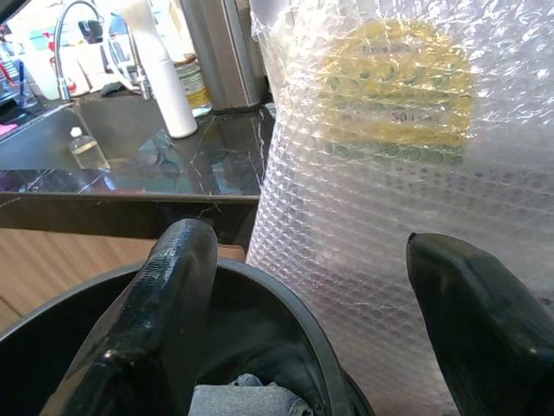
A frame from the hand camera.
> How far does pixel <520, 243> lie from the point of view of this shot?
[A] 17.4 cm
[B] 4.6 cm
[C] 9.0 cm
[A] 17.4 cm
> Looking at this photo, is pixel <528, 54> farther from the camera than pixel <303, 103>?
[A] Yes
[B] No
[B] No
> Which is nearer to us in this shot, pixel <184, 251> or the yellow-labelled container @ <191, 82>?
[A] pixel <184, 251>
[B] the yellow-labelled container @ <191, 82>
[A] pixel <184, 251>
